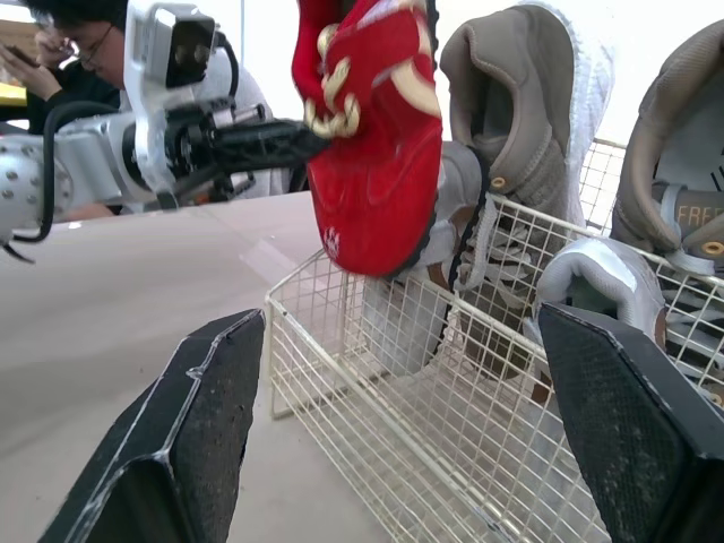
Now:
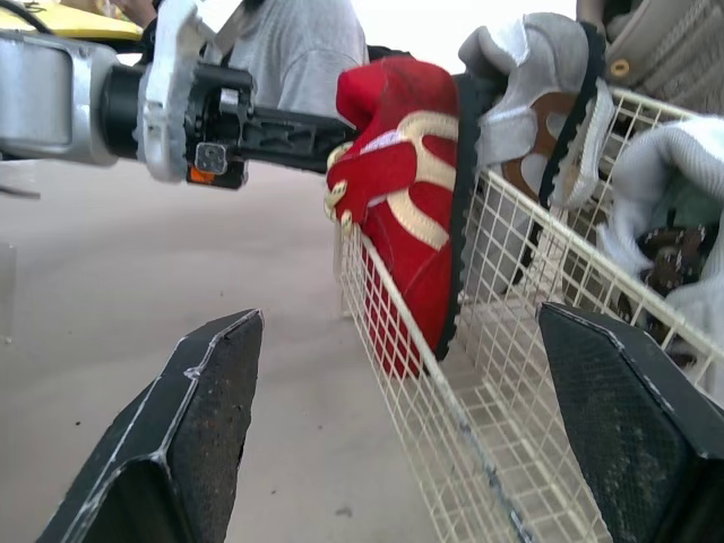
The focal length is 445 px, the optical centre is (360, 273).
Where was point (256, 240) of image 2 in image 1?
[172, 313]
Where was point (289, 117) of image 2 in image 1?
moved
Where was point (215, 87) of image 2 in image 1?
moved
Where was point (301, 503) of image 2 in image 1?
out of view
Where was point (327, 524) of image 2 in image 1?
out of view
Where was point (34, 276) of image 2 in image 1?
out of view
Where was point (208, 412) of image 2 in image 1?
on the gripper
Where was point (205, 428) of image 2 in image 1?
on the gripper
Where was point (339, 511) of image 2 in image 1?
out of view
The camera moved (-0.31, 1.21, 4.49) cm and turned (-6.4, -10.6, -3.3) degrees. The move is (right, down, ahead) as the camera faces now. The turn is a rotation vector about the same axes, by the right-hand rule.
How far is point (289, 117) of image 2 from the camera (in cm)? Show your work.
Same point in image 1: it moved, so can't triangulate
Depth by eye ≈ 23.1 cm
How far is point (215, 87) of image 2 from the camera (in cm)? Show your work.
Same point in image 1: it moved, so can't triangulate
Depth by eye ≈ 22.1 cm
